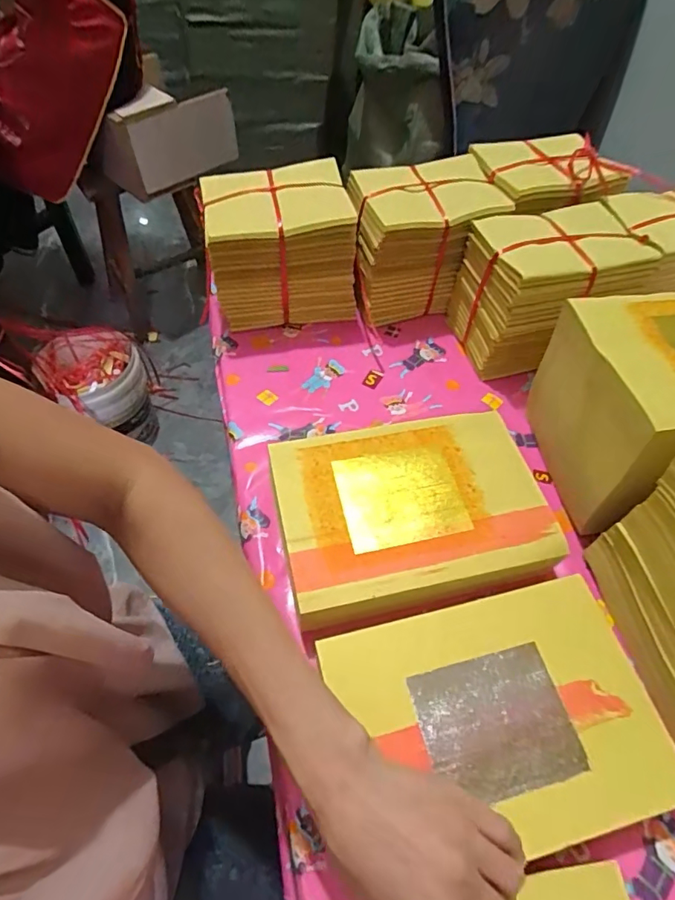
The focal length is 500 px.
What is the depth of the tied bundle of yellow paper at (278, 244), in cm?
60.7
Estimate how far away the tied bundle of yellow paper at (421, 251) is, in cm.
63.0
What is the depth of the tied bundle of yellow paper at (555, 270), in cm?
58.5
